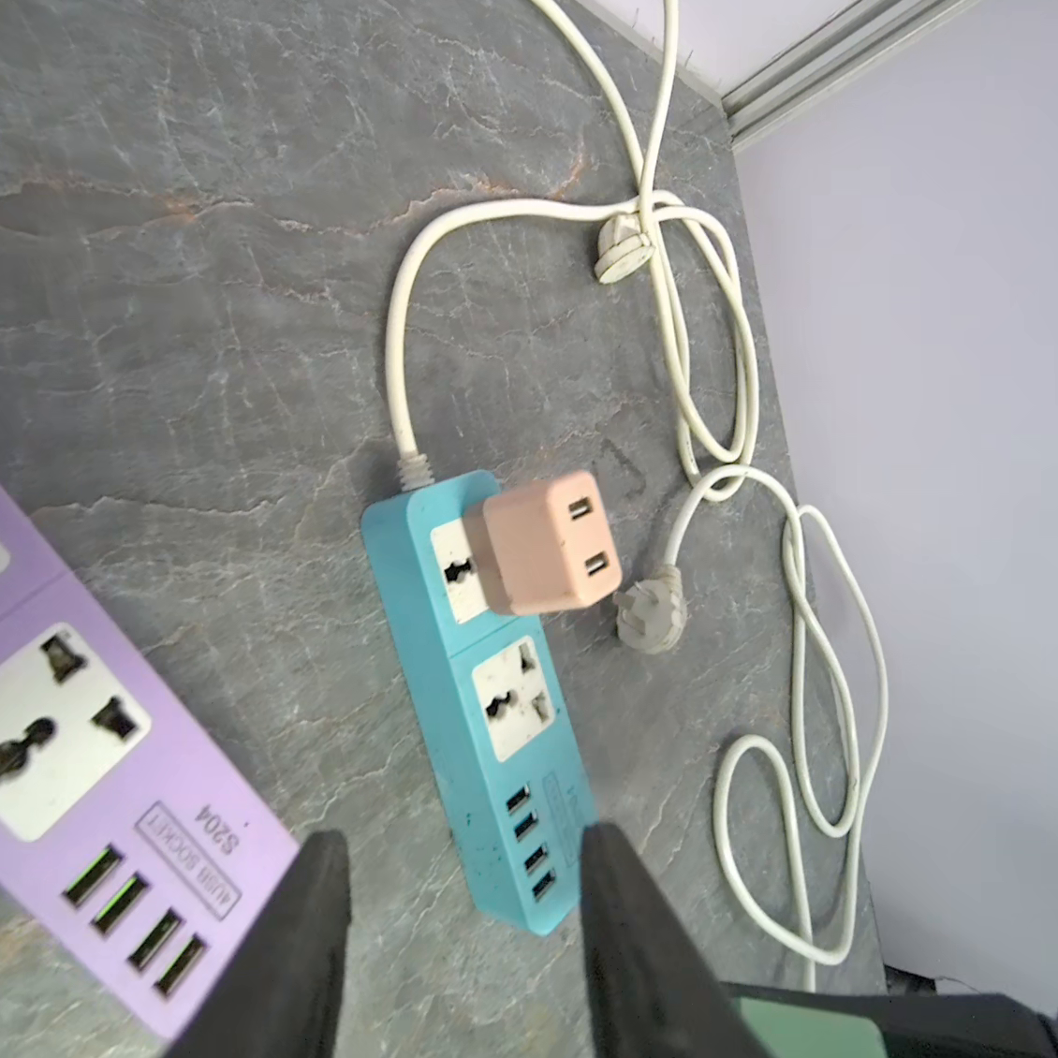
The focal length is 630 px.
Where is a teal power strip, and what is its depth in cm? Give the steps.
Pixel: (476, 659)
Edge pixels: (423, 488), (556, 925)
Apparent size = sqrt((556 - 423)^2 + (925 - 488)^2) = 457 px
Real size ≈ 15.7 cm
Depth = focal length * real size / apparent size = 630 * 15.7 / 457 = 21.6 cm
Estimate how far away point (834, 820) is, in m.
0.452
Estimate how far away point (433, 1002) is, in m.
0.229
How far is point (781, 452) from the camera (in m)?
0.498
